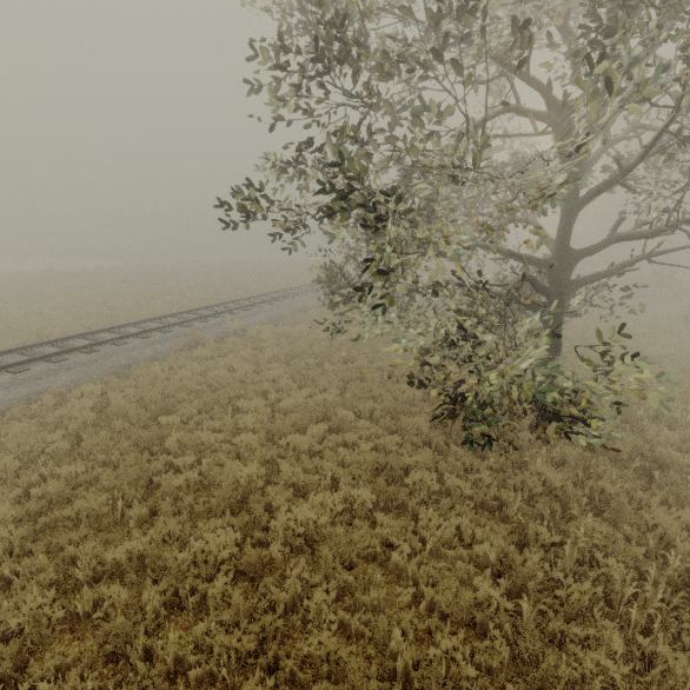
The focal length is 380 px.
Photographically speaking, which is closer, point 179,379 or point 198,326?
point 179,379

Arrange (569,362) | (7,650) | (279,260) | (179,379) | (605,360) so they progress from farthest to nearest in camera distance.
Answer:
(279,260) > (569,362) > (179,379) > (605,360) > (7,650)

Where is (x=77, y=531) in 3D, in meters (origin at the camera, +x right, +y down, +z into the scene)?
(-4.54, 3.17, 6.39)

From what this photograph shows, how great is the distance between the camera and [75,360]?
1239 centimetres

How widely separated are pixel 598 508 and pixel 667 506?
3.97 feet

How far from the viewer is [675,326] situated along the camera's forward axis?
2081 cm

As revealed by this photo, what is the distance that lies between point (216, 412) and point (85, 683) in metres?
6.23

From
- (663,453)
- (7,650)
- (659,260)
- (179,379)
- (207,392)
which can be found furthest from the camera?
(659,260)

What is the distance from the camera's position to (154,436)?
336 inches

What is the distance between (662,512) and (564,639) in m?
3.35

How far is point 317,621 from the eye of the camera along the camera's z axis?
4.92 m

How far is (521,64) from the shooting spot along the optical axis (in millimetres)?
5099

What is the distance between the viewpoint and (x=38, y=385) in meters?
10.8

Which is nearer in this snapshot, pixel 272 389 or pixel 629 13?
pixel 629 13

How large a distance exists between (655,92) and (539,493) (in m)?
6.46

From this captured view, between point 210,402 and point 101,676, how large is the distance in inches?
254

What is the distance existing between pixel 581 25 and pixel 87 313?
932 inches

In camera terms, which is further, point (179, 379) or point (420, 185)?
point (179, 379)

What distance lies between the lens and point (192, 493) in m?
7.11

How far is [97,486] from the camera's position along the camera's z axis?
6.96 meters

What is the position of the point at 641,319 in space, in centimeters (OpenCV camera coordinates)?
(1763, -149, 2229)

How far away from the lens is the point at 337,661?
4.57 m
